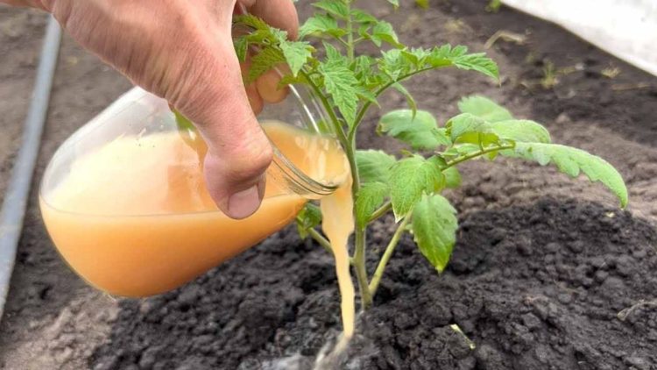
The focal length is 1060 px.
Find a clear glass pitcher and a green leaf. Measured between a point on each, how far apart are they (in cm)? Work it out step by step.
Clear glass pitcher: at (150, 188), depth ≈ 50.5 cm
Green leaf: at (573, 164), depth ≈ 50.1 cm
Gap across the image ≈ 20.0 cm
Depth gap = 50.5 - 50.1 = 0.4 cm
Total distance = sqrt(gap across the image^2 + depth gap^2) = sqrt(20.0^2 + 0.4^2) = 20.0 cm
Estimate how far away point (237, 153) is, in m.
0.433
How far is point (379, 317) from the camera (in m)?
0.637
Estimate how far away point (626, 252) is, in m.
0.649
